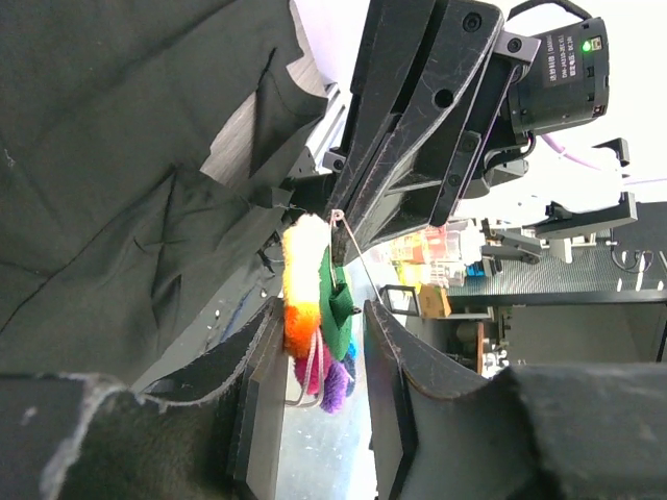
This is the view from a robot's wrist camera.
[request] I need to line up with the black garment located at <121, 239>. How far sideways?
a) left by 150 mm b) right by 150 mm
[reply] a) left by 150 mm
[request] Tell me whether the jaws would still fall short of the black garment located at <121, 239> once pushed 200 mm along their axis.
a) Yes b) No
[reply] b) No
